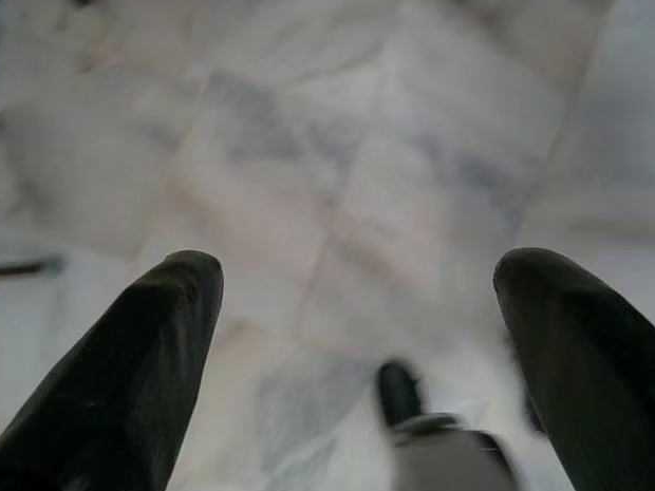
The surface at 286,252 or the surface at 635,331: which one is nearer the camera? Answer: surface at 635,331
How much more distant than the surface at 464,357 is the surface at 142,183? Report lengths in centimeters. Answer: 14.7
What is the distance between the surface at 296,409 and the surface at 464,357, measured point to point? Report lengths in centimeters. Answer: 26.5
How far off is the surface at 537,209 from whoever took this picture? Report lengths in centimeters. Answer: 67.1
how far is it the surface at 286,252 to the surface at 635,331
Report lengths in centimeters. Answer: 61.2
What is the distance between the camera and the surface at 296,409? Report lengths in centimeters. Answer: 65.3
